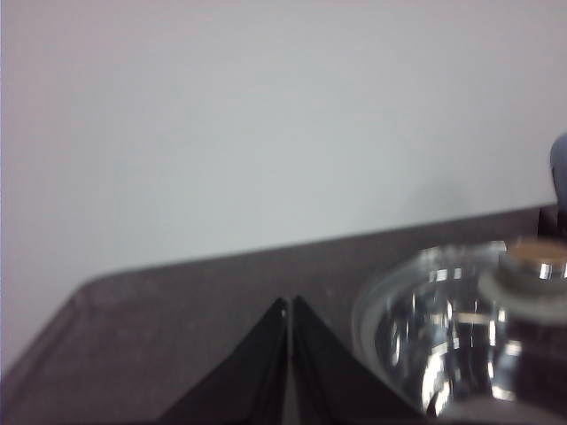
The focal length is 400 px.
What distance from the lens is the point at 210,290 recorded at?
672mm

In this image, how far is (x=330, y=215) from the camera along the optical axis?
0.80 metres

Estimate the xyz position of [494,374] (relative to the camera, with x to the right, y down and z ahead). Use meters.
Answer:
(0.179, 0.146, 0.363)

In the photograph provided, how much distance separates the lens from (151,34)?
2.159ft

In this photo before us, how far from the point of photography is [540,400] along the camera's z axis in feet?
1.11

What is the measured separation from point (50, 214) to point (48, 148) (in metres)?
0.12

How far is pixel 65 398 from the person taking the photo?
47.0 cm

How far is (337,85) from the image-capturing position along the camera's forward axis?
719mm

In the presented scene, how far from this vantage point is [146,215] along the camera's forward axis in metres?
0.75

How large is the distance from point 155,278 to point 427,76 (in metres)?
0.62

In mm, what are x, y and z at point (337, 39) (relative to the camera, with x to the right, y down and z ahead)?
(74, -298, 696)

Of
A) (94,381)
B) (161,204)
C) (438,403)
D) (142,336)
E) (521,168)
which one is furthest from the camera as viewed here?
(521,168)

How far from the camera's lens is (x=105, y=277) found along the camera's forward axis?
764 mm

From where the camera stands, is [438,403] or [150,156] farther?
[150,156]

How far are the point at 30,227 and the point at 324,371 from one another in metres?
0.80

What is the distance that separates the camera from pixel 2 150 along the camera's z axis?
68.0cm

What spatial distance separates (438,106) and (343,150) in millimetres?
195

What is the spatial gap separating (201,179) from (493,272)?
0.57 m

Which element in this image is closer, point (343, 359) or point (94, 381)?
point (343, 359)

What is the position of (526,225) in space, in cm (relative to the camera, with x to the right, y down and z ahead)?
(43.7, 2.5, 76.5)

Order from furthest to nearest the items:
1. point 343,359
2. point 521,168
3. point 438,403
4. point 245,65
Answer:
point 521,168
point 245,65
point 438,403
point 343,359

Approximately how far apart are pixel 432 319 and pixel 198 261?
519mm
